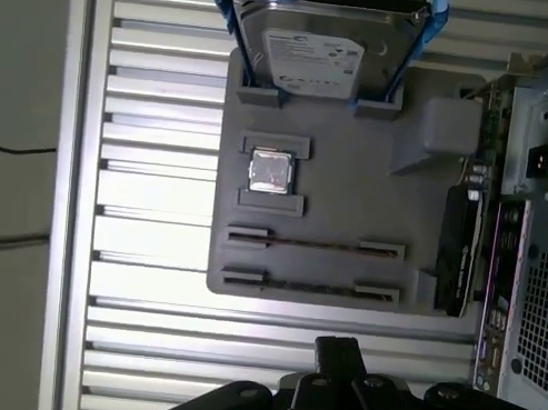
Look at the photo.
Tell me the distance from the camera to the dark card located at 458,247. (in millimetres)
290
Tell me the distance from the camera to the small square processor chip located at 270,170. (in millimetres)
356
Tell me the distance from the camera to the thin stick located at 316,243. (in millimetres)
361
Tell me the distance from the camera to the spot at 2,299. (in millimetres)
1185
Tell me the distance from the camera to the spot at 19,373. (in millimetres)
1178
